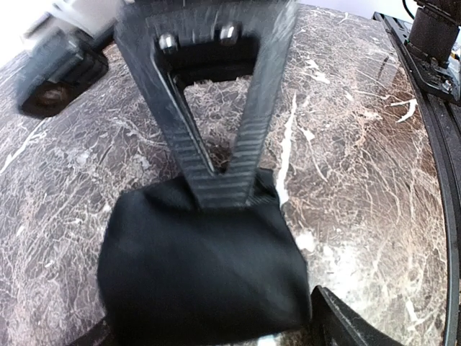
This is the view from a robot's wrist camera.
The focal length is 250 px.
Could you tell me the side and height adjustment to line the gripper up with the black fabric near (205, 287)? 0.9 cm left, 2.2 cm up
